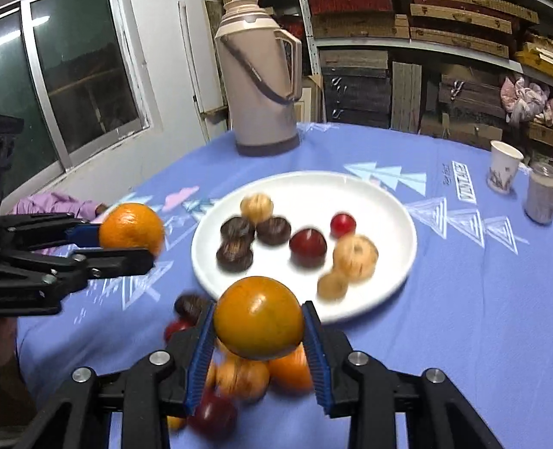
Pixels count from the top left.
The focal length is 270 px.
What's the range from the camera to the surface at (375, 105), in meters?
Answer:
Close to 1.285 meters.
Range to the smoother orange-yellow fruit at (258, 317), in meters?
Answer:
Roughly 0.093 meters from the viewpoint.
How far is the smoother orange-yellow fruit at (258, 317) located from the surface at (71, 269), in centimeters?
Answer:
10.2 centimeters
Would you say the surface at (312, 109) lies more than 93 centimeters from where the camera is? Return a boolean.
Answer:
true
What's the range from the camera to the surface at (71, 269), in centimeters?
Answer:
Close to 10.5 centimeters.
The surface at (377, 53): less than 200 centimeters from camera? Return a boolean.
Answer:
true
